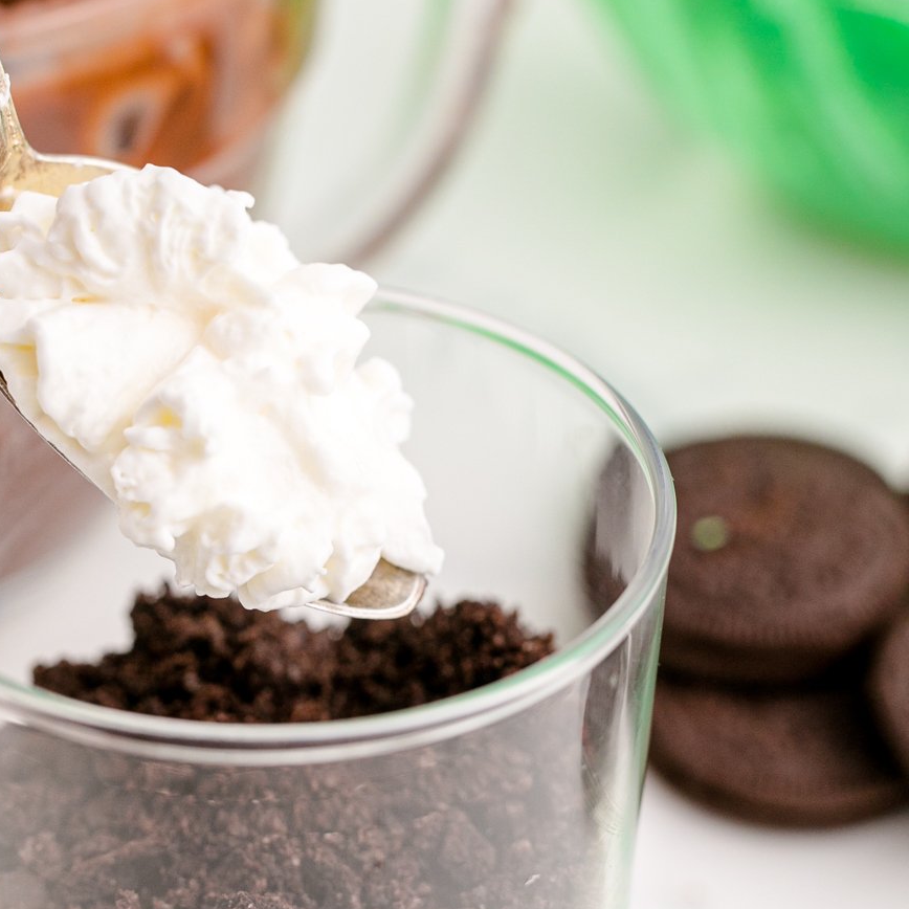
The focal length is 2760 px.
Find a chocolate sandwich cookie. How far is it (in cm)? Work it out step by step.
Position in the image: (776, 752)
Opposite edges: (652, 728), (908, 778)
Apparent span = √((908 - 652)² + (778 - 728)²) = 261 px
Real span ≈ 3.5 cm
Depth = focal length × real span / apparent span = 2760 × 3.5 / 261 = 37.0 cm
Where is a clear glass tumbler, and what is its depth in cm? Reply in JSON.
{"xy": [358, 814], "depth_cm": 25.7}
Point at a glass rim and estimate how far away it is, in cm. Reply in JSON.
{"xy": [290, 733], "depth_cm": 24.3}
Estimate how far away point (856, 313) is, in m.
0.483
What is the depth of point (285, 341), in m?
0.270
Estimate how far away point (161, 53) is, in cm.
35.0
